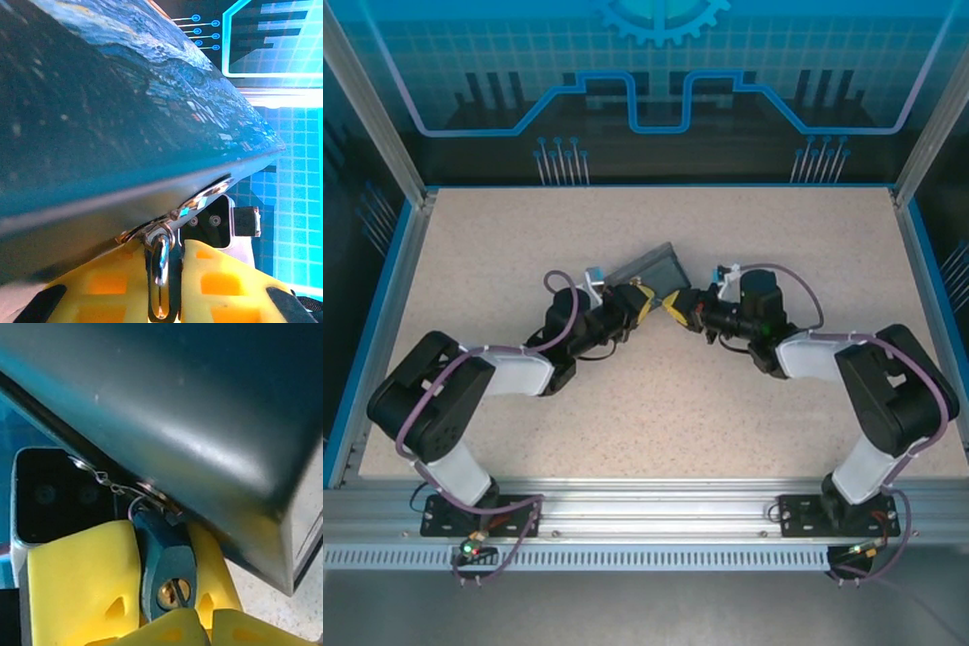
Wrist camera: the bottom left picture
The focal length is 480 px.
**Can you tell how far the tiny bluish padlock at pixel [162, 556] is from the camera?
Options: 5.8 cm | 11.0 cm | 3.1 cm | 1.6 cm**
11.0 cm

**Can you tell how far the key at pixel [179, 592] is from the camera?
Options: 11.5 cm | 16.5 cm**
11.5 cm

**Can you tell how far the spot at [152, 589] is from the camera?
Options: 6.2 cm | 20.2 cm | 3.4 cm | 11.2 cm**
11.2 cm

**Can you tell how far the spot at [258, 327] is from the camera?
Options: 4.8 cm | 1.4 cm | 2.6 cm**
4.8 cm

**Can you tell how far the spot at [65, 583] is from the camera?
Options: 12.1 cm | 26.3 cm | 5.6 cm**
12.1 cm

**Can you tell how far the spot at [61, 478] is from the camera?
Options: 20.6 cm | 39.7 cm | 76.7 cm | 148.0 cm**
20.6 cm

